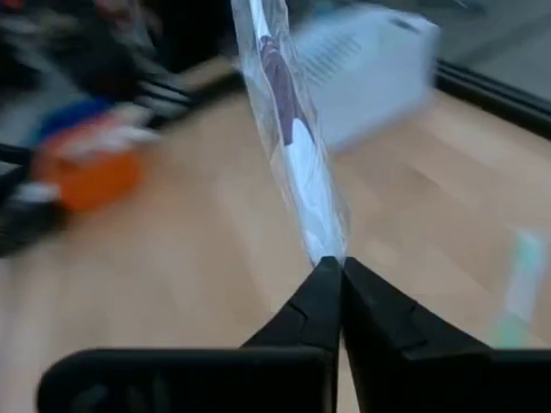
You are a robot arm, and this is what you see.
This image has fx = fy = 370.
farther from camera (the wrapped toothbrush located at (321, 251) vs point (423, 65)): point (423, 65)
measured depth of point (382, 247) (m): 0.306
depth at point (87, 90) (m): 0.548
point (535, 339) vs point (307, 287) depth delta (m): 0.135
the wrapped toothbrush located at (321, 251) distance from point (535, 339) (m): 0.197
